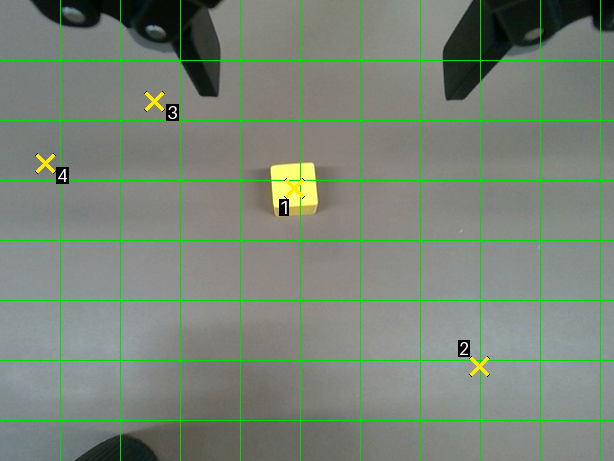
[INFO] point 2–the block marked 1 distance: 12 inches
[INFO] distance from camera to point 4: 18 inches
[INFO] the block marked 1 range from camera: 17 inches
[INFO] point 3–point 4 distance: 6 inches
